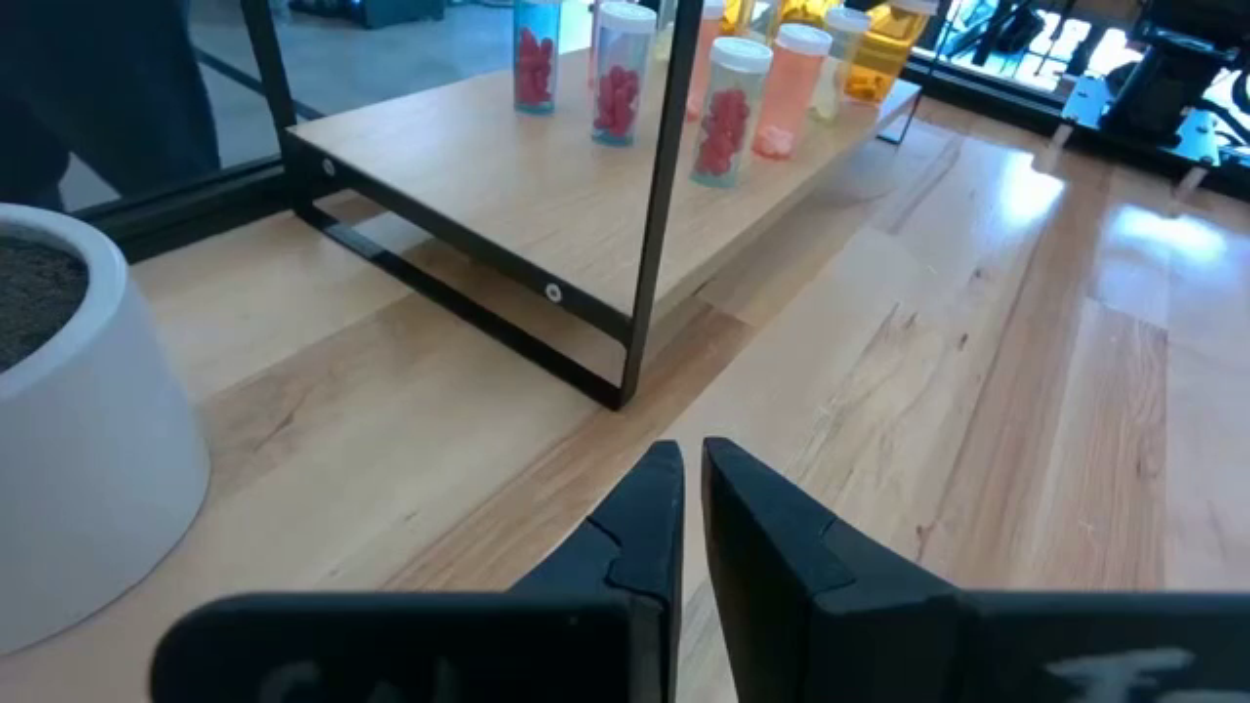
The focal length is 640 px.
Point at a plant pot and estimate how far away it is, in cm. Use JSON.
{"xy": [79, 422], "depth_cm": 13.7}
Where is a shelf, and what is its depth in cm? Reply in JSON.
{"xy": [489, 159], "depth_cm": 28.4}
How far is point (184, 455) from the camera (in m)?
0.174
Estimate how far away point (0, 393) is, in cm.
12.2
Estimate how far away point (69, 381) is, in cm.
13.2
